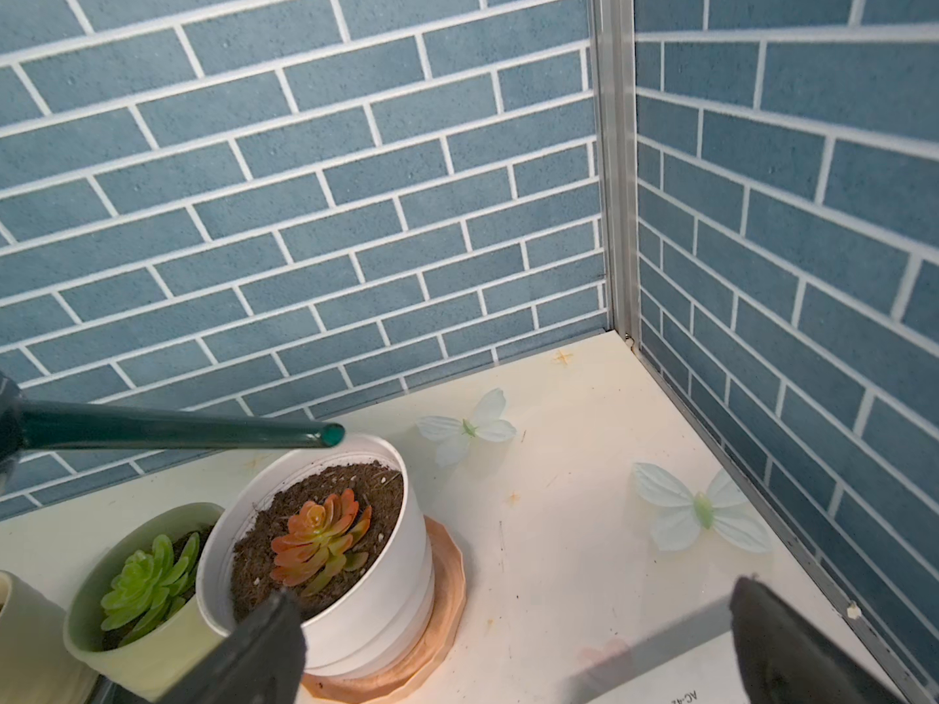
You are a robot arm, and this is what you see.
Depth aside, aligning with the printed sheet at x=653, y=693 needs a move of 7.9 centimetres right and 17.4 centimetres down.
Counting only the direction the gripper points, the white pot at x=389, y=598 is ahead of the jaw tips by 10.8 centimetres.
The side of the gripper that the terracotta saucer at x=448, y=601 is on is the left.
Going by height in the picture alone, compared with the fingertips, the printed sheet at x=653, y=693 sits lower.
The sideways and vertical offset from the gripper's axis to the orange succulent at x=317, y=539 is 12.0 centimetres left and 13.4 centimetres down.
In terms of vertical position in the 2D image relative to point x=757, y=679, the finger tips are further up.
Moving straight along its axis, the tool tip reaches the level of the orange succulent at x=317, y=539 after 13.6 centimetres.
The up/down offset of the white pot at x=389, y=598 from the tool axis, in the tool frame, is 14.7 centimetres down.
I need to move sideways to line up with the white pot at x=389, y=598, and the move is 7.0 centimetres left.
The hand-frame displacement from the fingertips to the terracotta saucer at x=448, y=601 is 4.5 centimetres left, 21.8 centimetres down and 15.7 centimetres forward.
